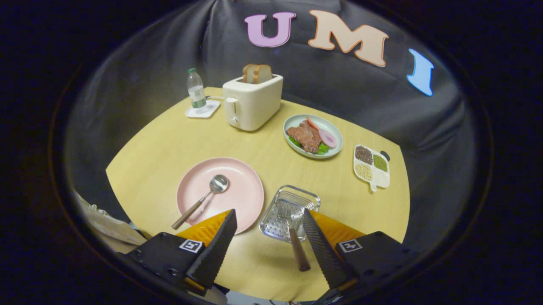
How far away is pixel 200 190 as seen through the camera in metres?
0.303

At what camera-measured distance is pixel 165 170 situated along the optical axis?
13.03 inches

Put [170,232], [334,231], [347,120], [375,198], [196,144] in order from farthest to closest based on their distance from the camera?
1. [347,120]
2. [196,144]
3. [375,198]
4. [170,232]
5. [334,231]

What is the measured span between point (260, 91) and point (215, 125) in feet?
0.743

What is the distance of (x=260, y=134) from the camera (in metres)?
0.448

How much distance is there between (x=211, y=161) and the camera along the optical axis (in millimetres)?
336

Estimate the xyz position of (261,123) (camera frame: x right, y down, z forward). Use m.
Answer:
(-0.042, -0.133, 0.447)

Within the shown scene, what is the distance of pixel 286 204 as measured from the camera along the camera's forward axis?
0.964ft

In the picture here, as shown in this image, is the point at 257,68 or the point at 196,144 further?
the point at 196,144

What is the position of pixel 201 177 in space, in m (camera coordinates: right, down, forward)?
(-0.190, 0.058, 0.325)

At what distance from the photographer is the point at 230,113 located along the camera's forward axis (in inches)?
15.88

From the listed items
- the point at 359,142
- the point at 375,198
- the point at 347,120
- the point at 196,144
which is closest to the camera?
the point at 375,198

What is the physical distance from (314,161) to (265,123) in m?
0.235

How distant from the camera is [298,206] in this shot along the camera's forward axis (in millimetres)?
293

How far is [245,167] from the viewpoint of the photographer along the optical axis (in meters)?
0.336

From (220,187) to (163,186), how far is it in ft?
0.627

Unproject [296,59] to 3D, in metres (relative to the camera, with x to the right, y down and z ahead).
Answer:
(0.105, -0.536, 0.486)

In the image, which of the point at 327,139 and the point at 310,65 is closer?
the point at 327,139

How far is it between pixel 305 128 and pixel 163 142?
1.698 ft

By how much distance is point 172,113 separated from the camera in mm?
512

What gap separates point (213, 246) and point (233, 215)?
0.198 feet

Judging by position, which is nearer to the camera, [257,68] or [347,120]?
[257,68]

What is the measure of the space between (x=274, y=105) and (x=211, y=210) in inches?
16.94
